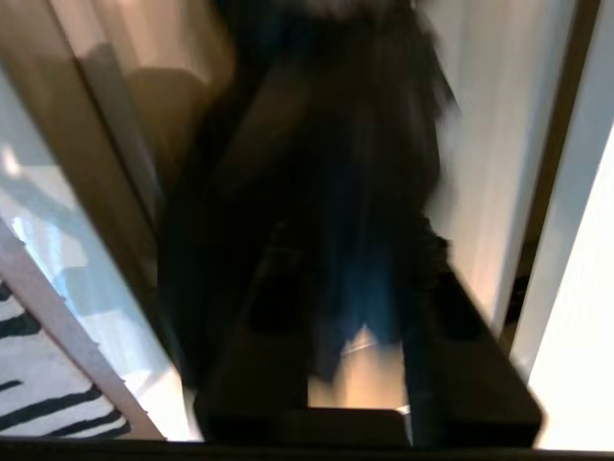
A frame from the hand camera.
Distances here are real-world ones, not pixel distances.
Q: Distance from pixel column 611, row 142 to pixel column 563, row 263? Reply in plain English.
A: In the real scene, pixel column 563, row 263 and pixel column 611, row 142 are separated by 2.4 in, point to point.
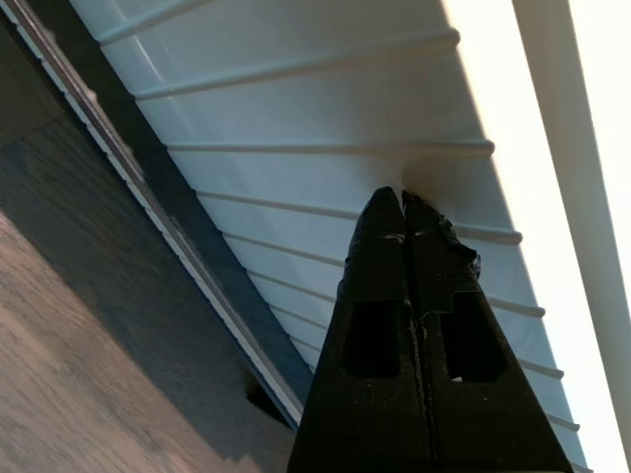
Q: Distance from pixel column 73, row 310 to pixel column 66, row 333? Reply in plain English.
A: In the real scene, pixel column 66, row 333 and pixel column 73, row 310 are separated by 0.8 in, point to point.
